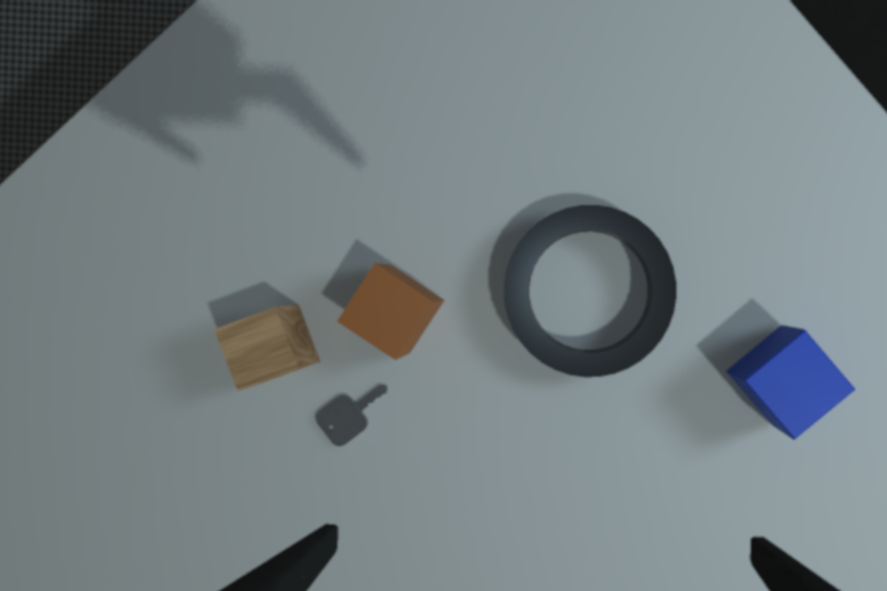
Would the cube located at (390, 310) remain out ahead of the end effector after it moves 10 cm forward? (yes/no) Yes
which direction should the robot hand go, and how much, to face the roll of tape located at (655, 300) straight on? 6.6 cm right, 4.8 cm up
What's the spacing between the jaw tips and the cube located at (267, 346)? 32.4 cm
